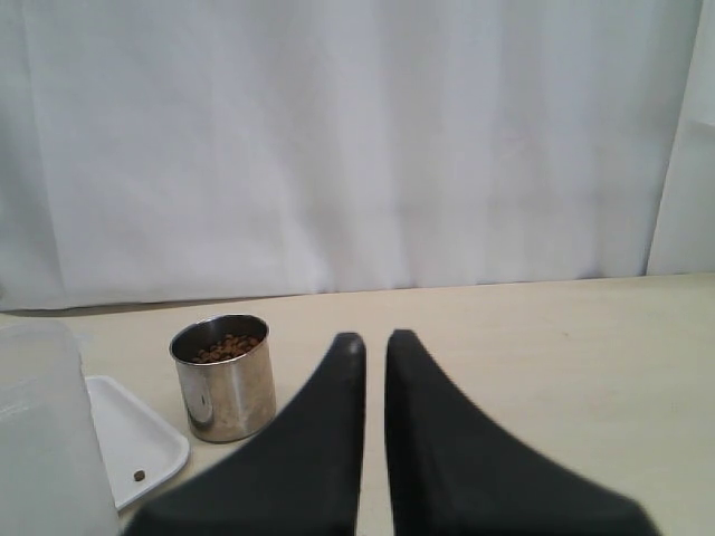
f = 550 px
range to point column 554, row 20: 62.9 cm
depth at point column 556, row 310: 66.9 cm
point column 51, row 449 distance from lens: 28.3 cm
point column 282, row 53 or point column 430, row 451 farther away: point column 282, row 53
